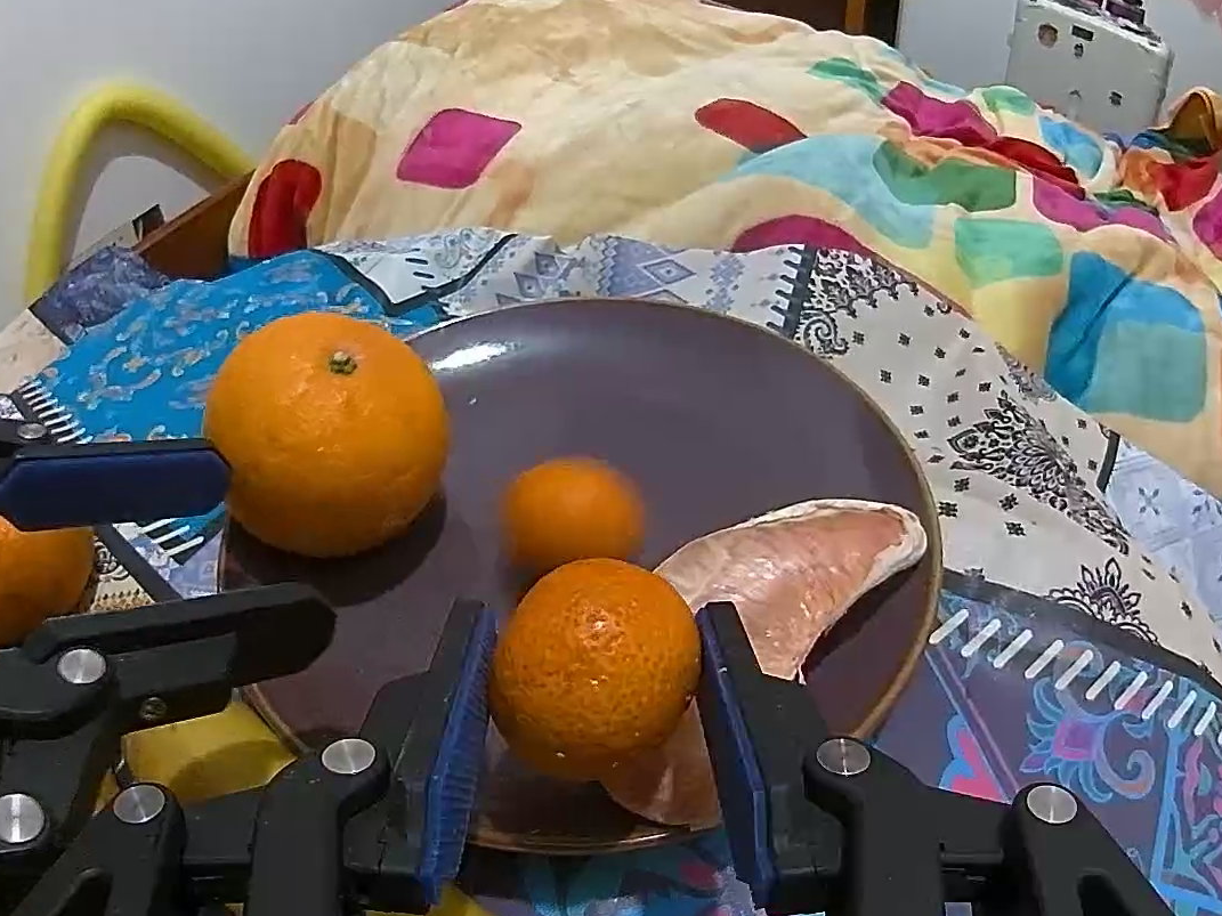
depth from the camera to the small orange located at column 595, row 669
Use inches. Looks like 3.9 inches.
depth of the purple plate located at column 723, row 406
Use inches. Looks like 8.9 inches.
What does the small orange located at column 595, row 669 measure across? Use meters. I'd estimate 0.031 meters.
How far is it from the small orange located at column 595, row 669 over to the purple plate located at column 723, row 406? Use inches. About 5.6 inches.
